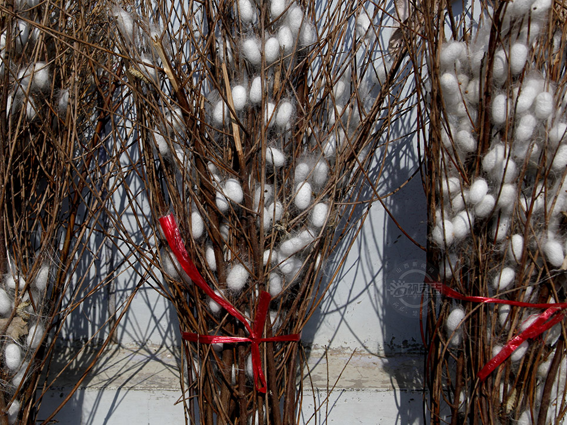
Input: how far away is the red plastic ribbon near <221, 301> from the camera in this shot
Use mm. Digits only.
Output: 681
